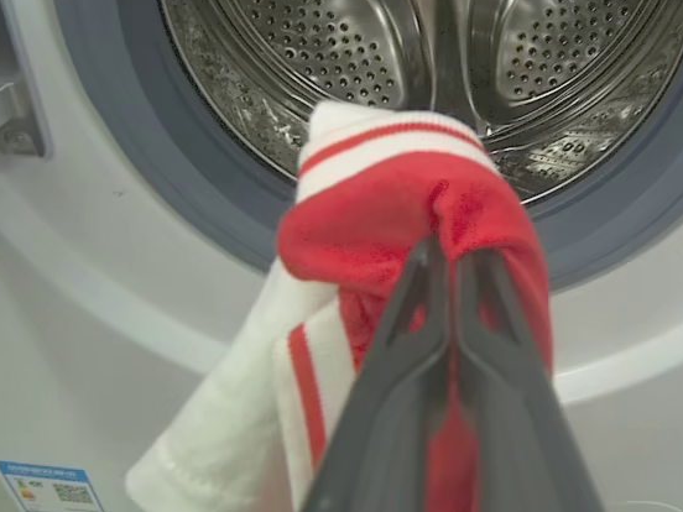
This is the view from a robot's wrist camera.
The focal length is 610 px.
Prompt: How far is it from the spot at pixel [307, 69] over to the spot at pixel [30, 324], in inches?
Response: About 17.4 in.

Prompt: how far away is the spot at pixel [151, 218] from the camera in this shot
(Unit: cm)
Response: About 36.7 cm.

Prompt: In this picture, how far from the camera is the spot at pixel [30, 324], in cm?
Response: About 40.7 cm.

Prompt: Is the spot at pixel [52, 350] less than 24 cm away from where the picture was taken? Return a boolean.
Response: False

